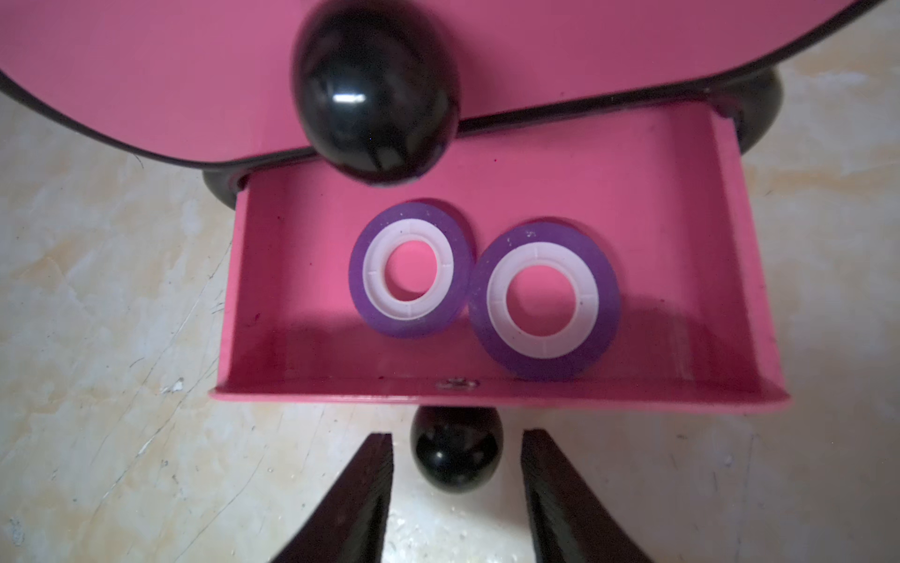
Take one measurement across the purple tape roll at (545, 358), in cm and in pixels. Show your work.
Actual size ~ 5.7 cm
Edge pixels: (469, 301), (620, 301)
Apparent size = 620 - 469 = 151 px
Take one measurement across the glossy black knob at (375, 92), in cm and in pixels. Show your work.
Actual size ~ 3.2 cm
Edge pixels: (293, 92), (459, 92)
Apparent size = 459 - 293 = 166 px
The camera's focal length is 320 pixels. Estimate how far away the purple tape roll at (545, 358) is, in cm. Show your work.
Depth = focal length * actual size / apparent size = 320 * 5.7 / 151 = 12.1 cm
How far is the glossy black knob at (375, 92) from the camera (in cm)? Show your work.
Depth = focal length * actual size / apparent size = 320 * 3.2 / 166 = 6.2 cm
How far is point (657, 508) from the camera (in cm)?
11.5
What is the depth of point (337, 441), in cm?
14.8
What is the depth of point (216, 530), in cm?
15.1
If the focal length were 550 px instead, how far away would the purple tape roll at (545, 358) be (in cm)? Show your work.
Depth = focal length * actual size / apparent size = 550 * 5.7 / 151 = 20.8 cm
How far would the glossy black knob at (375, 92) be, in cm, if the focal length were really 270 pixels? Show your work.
Depth = focal length * actual size / apparent size = 270 * 3.2 / 166 = 5.2 cm
